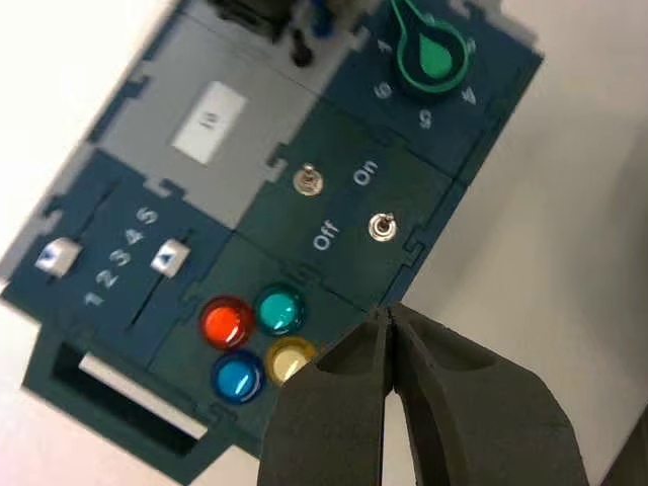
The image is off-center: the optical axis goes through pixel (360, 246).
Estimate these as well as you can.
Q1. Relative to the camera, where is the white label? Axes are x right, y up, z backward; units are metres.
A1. [-0.095, 0.078, -0.273]

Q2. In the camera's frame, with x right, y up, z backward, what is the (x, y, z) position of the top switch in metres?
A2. [-0.033, 0.041, -0.272]

